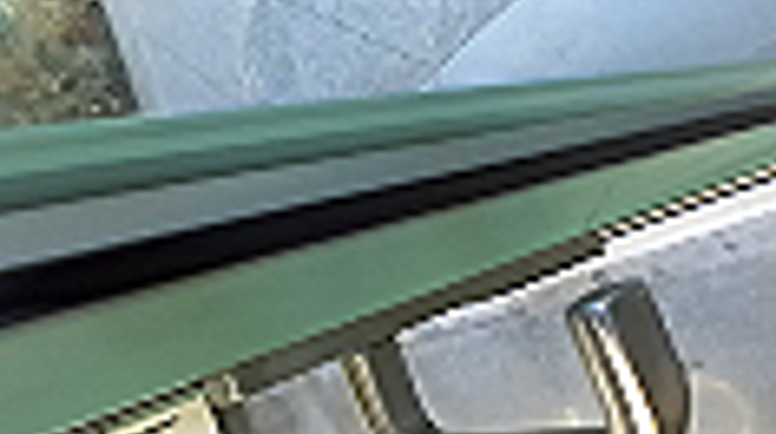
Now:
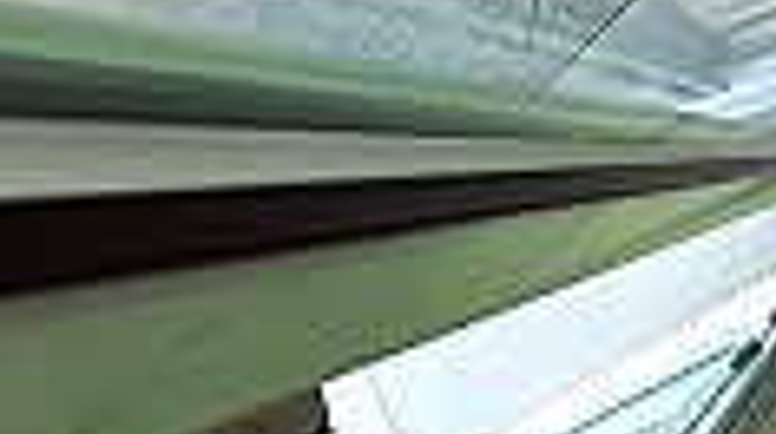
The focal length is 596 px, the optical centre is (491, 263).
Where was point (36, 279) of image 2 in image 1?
on the gripper
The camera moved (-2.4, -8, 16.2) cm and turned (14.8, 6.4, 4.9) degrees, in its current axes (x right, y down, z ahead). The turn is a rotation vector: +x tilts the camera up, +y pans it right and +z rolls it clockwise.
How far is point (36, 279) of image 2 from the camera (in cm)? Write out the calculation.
Match in image 1: it moves with the camera, so can't triangulate
Depth by eye: about 9.1 cm
